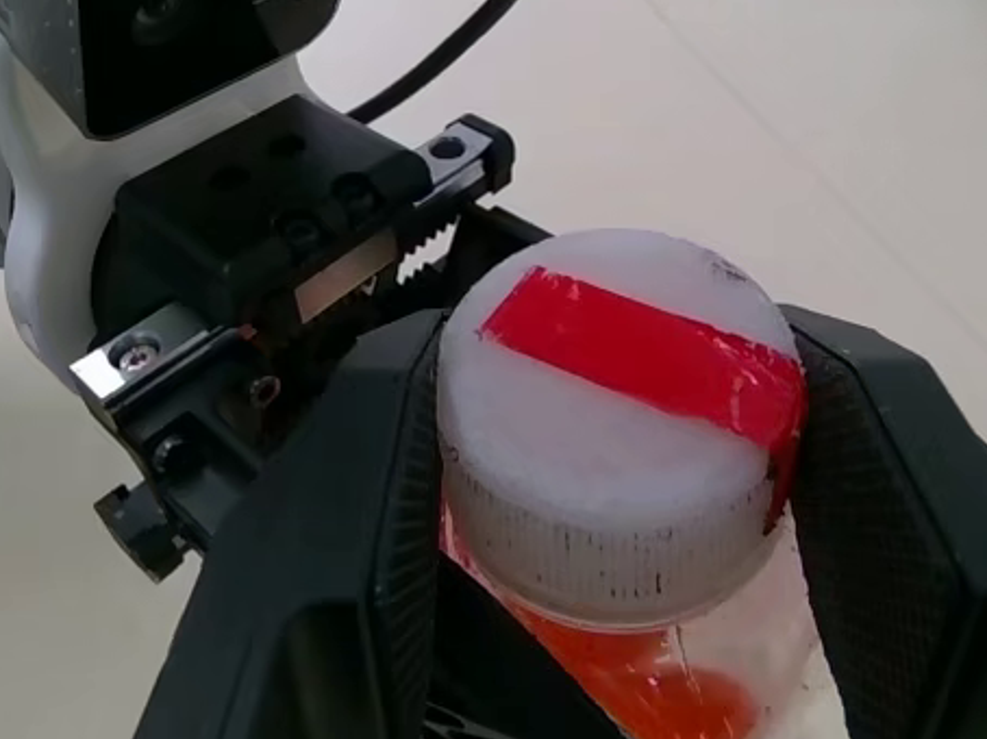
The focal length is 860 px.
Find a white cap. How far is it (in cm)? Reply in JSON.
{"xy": [609, 509], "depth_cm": 7.6}
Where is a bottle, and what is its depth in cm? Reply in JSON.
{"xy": [625, 383], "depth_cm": 8.3}
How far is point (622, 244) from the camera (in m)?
0.096
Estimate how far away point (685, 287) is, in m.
0.091
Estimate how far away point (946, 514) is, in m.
0.062
